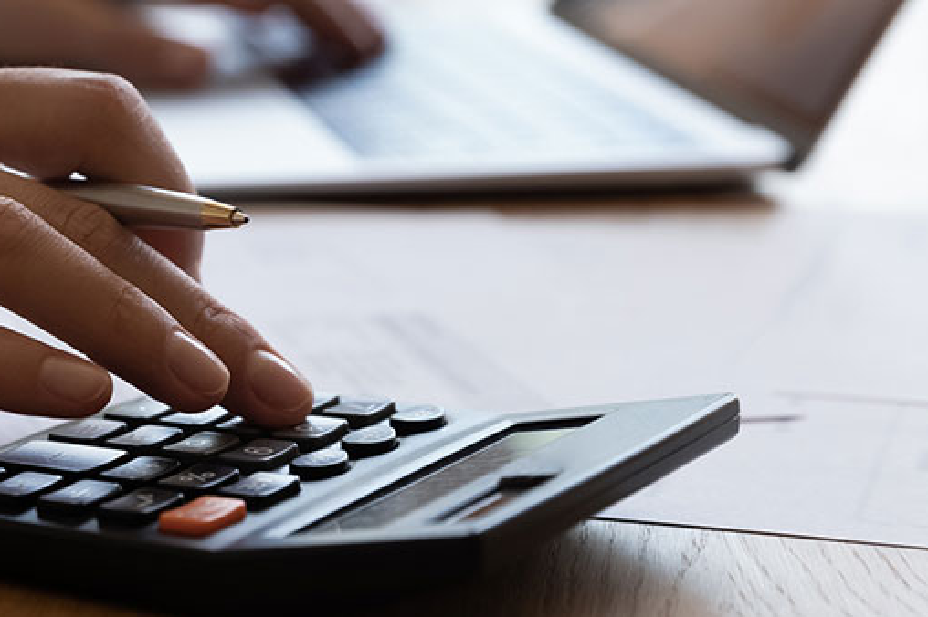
<question>Any idea how wide the ballpoint pen @ (156, 205) is?</question>
<answer>0.9 cm</answer>
